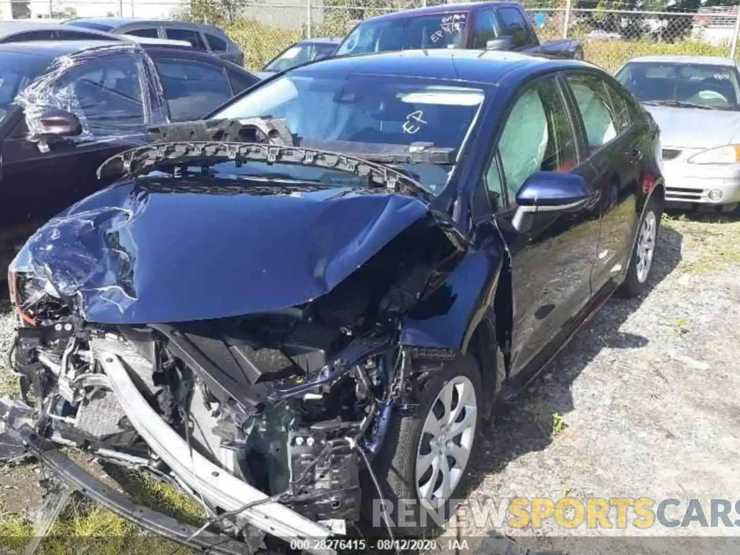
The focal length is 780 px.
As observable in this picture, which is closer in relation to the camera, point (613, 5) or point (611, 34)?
point (611, 34)

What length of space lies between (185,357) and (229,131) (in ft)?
4.95

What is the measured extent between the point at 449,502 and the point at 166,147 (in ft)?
6.31

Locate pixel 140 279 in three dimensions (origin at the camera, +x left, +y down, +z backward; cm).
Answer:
(75, 0, -257)

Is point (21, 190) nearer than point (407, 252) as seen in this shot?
No

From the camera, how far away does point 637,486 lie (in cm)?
350

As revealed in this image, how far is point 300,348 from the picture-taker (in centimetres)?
265

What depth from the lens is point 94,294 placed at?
261cm

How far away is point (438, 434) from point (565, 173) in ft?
5.33

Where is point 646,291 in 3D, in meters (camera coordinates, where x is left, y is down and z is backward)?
(-2.12, 0.11, -5.95)

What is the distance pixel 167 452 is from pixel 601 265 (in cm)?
301

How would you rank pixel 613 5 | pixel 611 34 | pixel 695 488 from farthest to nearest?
pixel 613 5 > pixel 611 34 > pixel 695 488

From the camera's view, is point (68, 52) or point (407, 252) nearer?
point (407, 252)

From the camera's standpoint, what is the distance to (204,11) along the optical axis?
858 inches

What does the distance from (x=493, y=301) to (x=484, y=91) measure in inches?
42.6

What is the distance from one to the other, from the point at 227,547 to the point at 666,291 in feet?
14.8

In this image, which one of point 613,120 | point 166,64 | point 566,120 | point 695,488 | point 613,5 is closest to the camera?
point 695,488

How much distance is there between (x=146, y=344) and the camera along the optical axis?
2.68 meters

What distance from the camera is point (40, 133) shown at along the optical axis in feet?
16.5

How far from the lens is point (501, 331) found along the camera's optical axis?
3421 mm

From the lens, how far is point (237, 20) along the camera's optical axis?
21.5 metres

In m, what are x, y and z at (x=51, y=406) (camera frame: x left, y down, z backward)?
(1.20, 0.49, -2.97)

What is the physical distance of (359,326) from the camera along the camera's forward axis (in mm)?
2763
